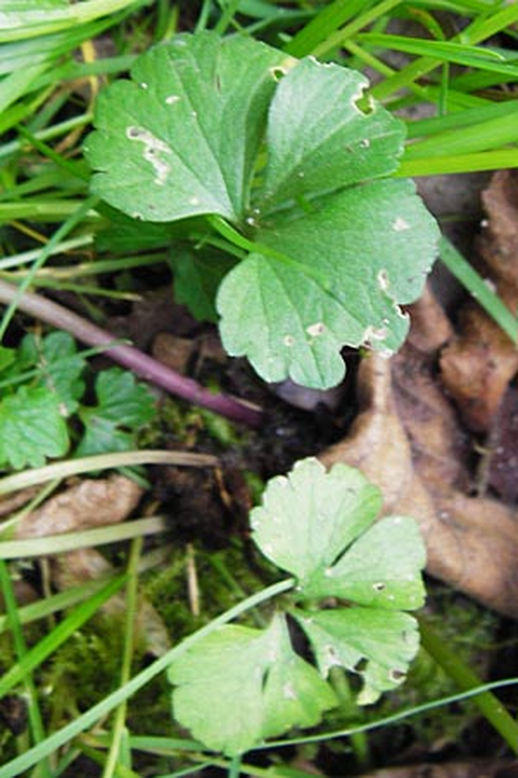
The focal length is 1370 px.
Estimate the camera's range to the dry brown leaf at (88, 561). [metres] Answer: 0.185 m
